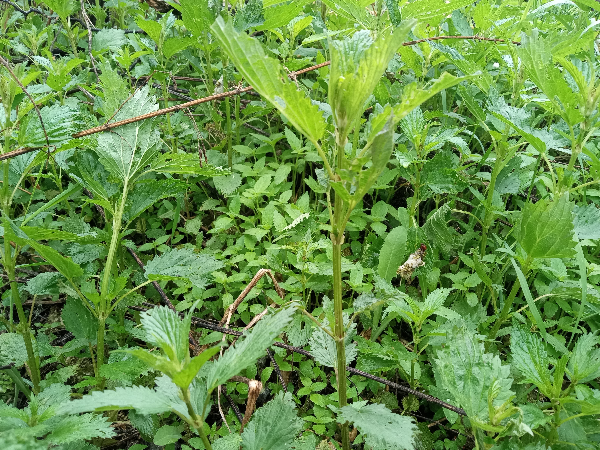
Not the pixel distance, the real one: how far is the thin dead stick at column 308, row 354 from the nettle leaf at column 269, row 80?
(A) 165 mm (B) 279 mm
B

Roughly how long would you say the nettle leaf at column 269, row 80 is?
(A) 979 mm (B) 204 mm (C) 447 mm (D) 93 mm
D

